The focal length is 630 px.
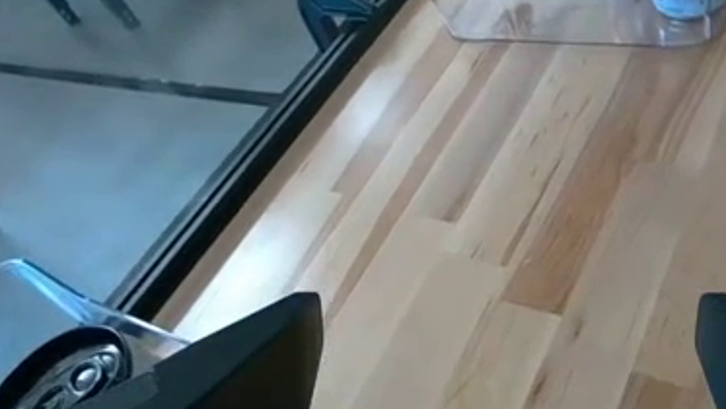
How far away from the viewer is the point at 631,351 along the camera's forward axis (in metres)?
0.29

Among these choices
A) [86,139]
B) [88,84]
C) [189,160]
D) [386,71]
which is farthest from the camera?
[88,84]

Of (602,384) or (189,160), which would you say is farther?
(189,160)

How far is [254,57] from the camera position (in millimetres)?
2798

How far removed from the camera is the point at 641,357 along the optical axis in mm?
290

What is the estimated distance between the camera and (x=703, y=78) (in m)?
0.39

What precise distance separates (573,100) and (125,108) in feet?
9.17

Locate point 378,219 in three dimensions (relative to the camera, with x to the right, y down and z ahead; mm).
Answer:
(12, 10, 435)

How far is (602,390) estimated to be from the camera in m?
0.29

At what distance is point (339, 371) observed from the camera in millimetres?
366

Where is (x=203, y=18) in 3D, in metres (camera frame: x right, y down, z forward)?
(-0.764, -0.912, 3.262)

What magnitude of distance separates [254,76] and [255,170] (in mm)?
2240

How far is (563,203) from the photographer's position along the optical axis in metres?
0.37

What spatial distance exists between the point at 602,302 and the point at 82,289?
2.12 meters

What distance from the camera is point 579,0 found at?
500 millimetres

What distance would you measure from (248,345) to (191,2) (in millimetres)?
3630

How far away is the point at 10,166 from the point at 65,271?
0.96m

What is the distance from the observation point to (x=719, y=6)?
1.373ft

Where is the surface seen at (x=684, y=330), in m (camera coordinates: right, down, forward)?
(0.158, 0.062, 0.289)

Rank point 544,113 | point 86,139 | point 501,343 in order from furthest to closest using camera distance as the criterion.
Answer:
point 86,139
point 544,113
point 501,343

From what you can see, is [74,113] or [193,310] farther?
[74,113]

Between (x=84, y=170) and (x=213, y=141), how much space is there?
60.1cm

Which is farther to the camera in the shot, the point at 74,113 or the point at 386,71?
the point at 74,113
